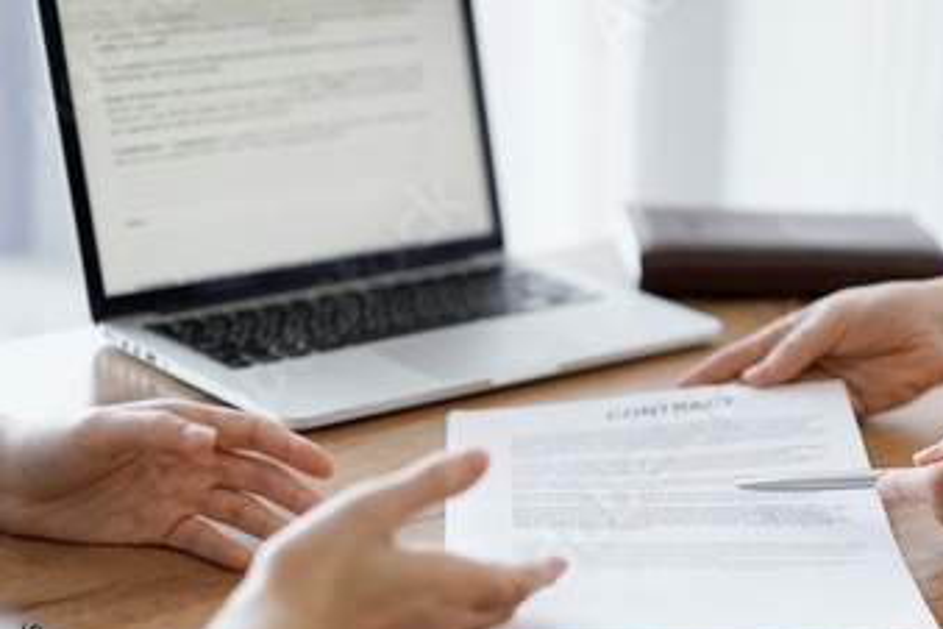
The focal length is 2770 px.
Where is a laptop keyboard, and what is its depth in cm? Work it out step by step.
Pixel: (365, 313)
Endpoints: (154, 329), (582, 290)
Apparent size = √((582 - 154)² + (329 - 290)²) = 430 px
True size ≈ 24.4 cm
Distance from the camera = focal length · true size / apparent size = 2770 · 24.4 / 430 = 157.2 cm
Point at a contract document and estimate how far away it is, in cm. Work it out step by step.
Pixel: (685, 521)
Endpoints: (457, 499), (902, 560)
Apparent size = √((902 - 457)² + (560 - 499)²) = 449 px
True size ≈ 21.1 cm
Distance from the camera = focal length · true size / apparent size = 2770 · 21.1 / 449 = 130.2 cm
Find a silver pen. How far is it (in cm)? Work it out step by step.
Pixel: (819, 480)
Endpoints: (735, 485), (913, 468)
Apparent size = √((913 - 735)² + (485 - 468)²) = 179 px
True size ≈ 8.7 cm
Distance from the camera = focal length · true size / apparent size = 2770 · 8.7 / 179 = 134.6 cm
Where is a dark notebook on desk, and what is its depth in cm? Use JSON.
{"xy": [774, 251], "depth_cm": 167.9}
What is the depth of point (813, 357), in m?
1.479
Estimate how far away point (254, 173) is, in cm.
157.9
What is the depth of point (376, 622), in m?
1.145
